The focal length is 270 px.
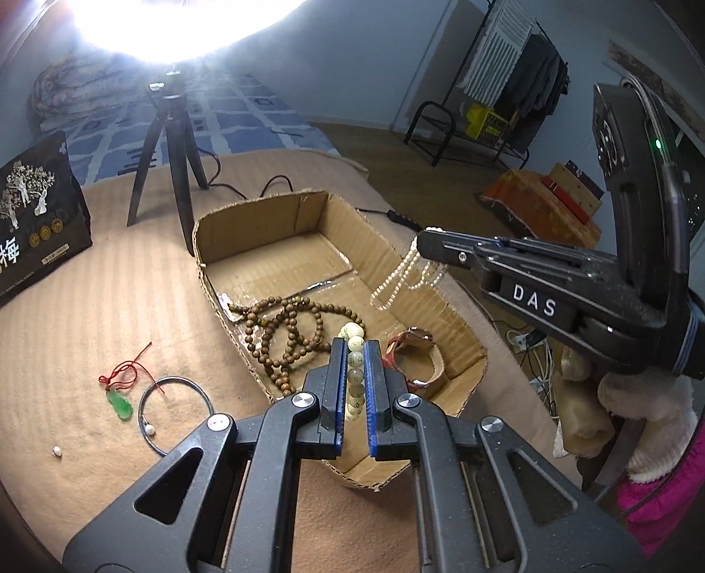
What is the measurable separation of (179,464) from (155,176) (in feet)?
1.454

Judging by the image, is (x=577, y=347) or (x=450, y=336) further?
(x=450, y=336)

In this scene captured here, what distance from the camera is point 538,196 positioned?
1.170 metres

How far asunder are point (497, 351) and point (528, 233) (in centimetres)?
130.0

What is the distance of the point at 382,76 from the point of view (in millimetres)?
1480

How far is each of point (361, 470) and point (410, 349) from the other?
13.2 cm

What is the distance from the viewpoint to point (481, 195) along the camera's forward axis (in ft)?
4.816

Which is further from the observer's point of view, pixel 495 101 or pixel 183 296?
pixel 495 101

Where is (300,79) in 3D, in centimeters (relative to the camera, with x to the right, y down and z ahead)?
(-31.0, -118.3, 127.9)

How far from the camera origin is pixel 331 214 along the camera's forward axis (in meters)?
0.321

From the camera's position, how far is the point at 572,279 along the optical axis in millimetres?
74

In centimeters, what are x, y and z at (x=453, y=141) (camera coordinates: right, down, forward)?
(88.1, -119.9, 204.3)

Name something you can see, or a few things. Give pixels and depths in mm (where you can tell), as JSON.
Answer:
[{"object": "cardboard box", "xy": [260, 238], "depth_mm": 291}, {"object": "pearl string", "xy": [397, 275]}, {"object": "red strap", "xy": [414, 353], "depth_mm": 264}, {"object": "pale bead bracelet", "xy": [355, 335]}]

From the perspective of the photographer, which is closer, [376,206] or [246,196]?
[246,196]

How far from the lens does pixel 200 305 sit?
0.235 meters

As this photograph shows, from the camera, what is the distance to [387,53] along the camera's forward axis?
133.5 cm

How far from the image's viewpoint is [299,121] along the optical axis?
646 mm

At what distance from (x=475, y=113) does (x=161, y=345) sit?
7.252ft
